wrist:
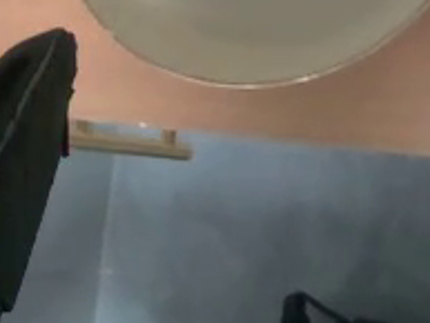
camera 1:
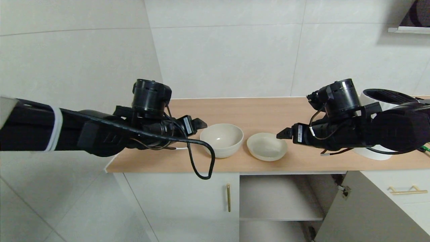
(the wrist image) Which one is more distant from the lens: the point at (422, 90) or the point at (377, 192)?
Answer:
the point at (377, 192)
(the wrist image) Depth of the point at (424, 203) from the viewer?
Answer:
972 mm
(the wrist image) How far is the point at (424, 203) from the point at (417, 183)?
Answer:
28 mm
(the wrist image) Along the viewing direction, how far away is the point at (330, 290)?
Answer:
1024 mm
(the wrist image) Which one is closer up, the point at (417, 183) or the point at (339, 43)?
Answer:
the point at (339, 43)
